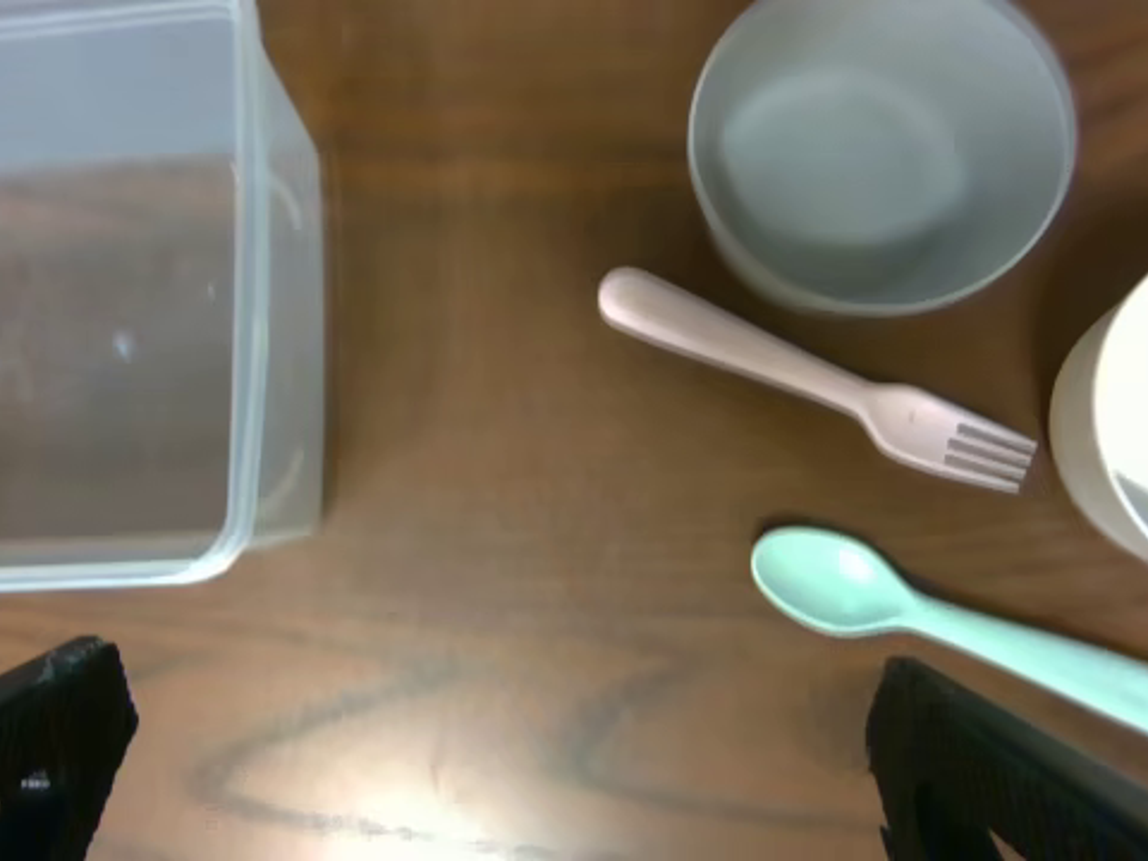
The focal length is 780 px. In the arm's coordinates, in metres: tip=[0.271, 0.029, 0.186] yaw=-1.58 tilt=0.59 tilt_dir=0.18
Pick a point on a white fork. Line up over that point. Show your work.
White fork: pixel (929, 431)
Spot straight below the gripper: (554, 599)
Error right in the image ≈ 0.133 m
Error up in the image ≈ 0.061 m
Image right, in the arm's axes = (cos(yaw), sin(yaw)) = (cos(-1.58), sin(-1.58)) = (-0.009, -1.000)
Image up, in the arm's axes = (-sin(yaw), cos(yaw)) = (1.000, -0.009)
Move = error right · image right + error up · image up = 0.133 · (-0.009, -1.000) + 0.061 · (1.000, -0.009) = (0.060, -0.134) m
New position = tip + move = (0.271, 0.029) + (0.060, -0.134) = (0.331, -0.105) m
Distance to move = √(0.060² + (-0.134)²) = 0.147 m
Lined up before the move (within 0.02 m)? 0.147 ≥ 0.02, so no
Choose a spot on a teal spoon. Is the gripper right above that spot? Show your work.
Teal spoon: pixel (826, 577)
Spot straight below the gripper: (554, 599)
Error right in the image ≈ 0.095 m
Error up in the image ≈ 0.010 m
Image right, in the arm's axes = (cos(yaw), sin(yaw)) = (cos(-1.58), sin(-1.58)) = (-0.009, -1.000)
Image up, in the arm's axes = (-sin(yaw), cos(yaw)) = (1.000, -0.009)
Move = error right · image right + error up · image up = 0.095 · (-0.009, -1.000) + 0.010 · (1.000, -0.009) = (0.009, -0.095) m
New position = tip + move = (0.271, 0.029) + (0.009, -0.095) = (0.280, -0.066) m
Distance to move = √(0.009² + (-0.095)²) = 0.095 m
Lined up (within 0.02 m)? 0.095 ≥ 0.02, so no
